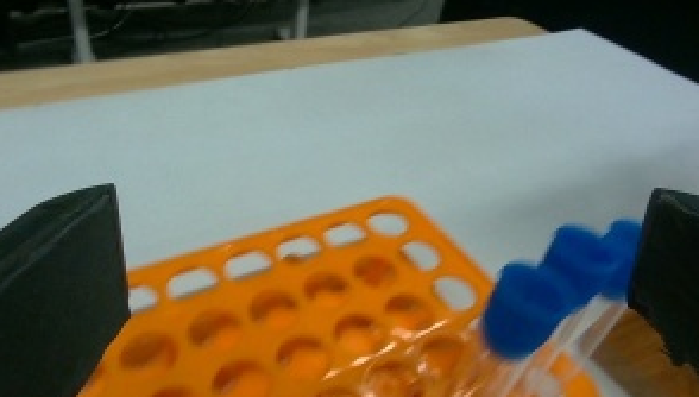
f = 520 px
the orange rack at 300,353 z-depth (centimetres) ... 17.9
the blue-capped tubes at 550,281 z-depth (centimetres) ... 11.7
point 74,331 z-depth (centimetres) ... 7.1
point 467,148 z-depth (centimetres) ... 38.6
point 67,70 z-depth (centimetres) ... 43.0
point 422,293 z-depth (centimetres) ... 20.4
